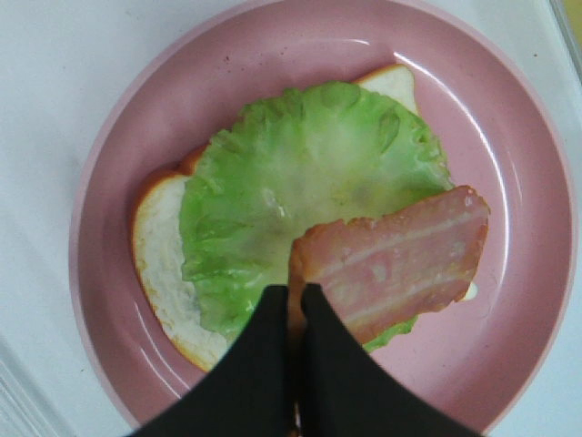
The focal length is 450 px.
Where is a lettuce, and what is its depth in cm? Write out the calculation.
Pixel: (328, 152)
Endpoints: (185, 261), (404, 107)
Size in the image = sqrt((404 - 185)^2 + (261 - 107)^2) = 268 px
Actual size: about 10.4 cm
Depth = focal length * actual size / size in the image = 450 * 10.4 / 268 = 17.5 cm
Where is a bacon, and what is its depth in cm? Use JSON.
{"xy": [393, 268], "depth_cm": 14.3}
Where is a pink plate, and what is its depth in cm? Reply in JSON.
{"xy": [469, 357], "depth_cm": 22.0}
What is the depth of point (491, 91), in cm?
19.3
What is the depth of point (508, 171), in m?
0.209
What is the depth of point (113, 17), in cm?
18.2
